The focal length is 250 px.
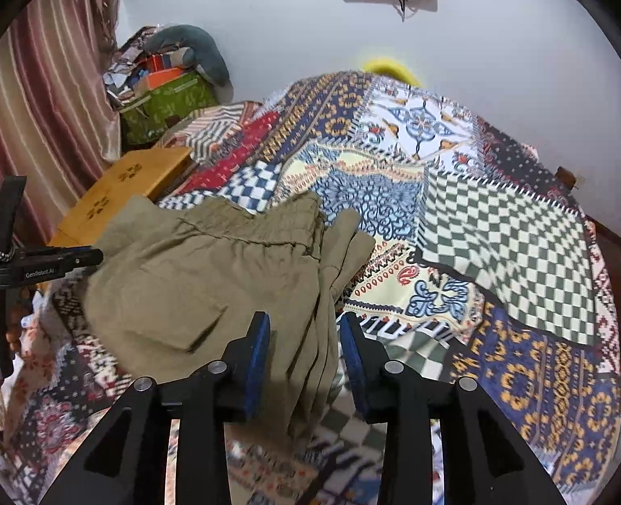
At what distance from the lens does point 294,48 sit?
0.95m

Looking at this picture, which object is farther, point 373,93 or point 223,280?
point 373,93

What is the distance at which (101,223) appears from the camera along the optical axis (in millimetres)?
405

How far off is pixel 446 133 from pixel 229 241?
1.211 feet

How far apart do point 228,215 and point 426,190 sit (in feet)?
0.70

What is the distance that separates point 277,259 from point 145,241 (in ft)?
0.51

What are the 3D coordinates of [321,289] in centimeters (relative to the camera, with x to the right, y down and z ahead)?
(0.7, 2.3, 15.6)

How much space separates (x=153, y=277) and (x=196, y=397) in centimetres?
15.7

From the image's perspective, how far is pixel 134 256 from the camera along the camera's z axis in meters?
0.20

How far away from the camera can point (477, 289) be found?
17.0 centimetres

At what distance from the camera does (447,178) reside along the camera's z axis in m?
0.29

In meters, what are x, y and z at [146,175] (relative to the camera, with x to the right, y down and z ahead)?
(-0.399, -0.193, 0.500)

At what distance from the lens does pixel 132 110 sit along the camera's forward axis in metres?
0.97

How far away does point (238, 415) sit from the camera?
0.192ft

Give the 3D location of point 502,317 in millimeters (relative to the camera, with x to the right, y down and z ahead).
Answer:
(167, 54, 165)

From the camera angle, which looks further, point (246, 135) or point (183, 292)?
point (246, 135)

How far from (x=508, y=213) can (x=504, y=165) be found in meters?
0.10

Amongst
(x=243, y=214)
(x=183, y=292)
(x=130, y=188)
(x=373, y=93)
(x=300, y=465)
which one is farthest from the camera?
(x=130, y=188)

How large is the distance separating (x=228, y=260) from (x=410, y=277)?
13.5cm

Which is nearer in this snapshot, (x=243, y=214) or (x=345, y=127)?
(x=243, y=214)

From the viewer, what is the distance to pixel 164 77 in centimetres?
90.9

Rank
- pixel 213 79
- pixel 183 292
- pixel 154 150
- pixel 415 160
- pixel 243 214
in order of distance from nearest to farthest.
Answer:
pixel 183 292 < pixel 243 214 < pixel 415 160 < pixel 154 150 < pixel 213 79

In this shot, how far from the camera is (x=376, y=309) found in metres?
0.17
